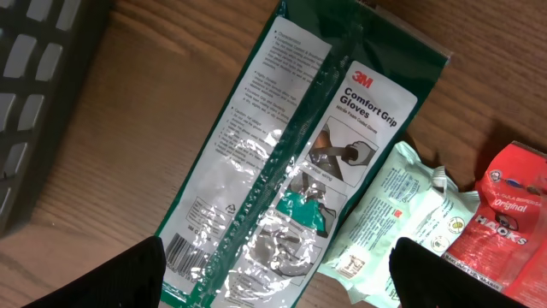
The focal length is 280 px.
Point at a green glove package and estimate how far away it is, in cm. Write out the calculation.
Position in the image: (340, 73)
Edges: (215, 122), (350, 206)
Size in pixels = sqrt((350 - 215)^2 + (206 - 122)^2) = 159 px
Actual size ≈ 12.9 cm
Depth = focal length * actual size / size in pixels = 280 * 12.9 / 159 = 22.7 cm
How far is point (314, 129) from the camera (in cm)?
21.4
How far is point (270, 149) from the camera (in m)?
0.22
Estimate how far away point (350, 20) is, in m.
0.21
